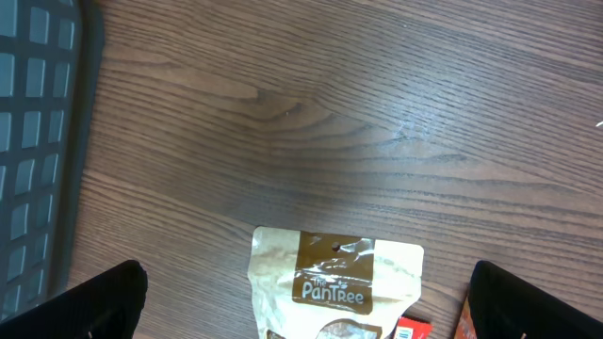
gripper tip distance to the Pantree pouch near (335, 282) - 0.19 m.
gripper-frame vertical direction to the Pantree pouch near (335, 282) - Down.
